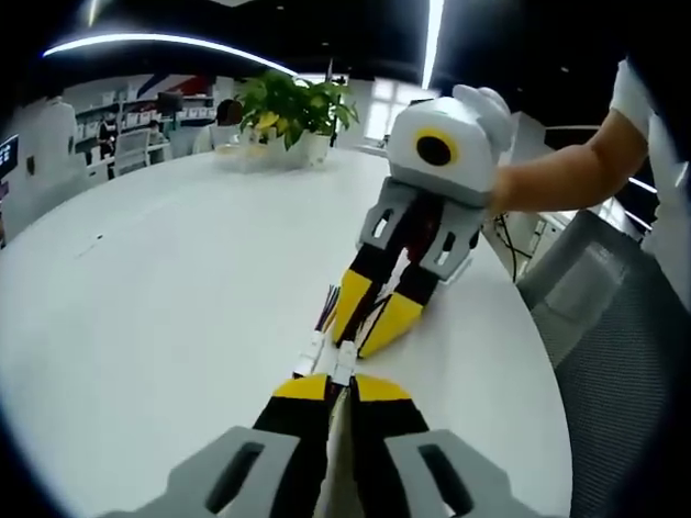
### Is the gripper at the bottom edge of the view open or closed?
It is nearly closed, with its fingers pinching a small white piece.

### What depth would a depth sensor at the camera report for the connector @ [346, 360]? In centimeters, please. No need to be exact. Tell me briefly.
It's about 13 cm away.

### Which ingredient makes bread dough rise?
Yeast

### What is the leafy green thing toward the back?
It is a potted plant.

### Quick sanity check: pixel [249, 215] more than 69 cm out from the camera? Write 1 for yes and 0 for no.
0

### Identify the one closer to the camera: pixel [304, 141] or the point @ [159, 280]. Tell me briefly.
Closer: the point @ [159, 280]

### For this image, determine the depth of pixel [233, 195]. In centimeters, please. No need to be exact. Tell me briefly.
Looks like 39 cm.

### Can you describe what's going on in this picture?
Two matching grippers with yellow-tipped black fingers meet over a big white surface, working with small white pieces and thin colored wires. A person's arm reaches in from the right behind one of them. In the background there are green plants, shelves and people in what looks like an office.

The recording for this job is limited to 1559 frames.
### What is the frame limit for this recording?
1559 frames

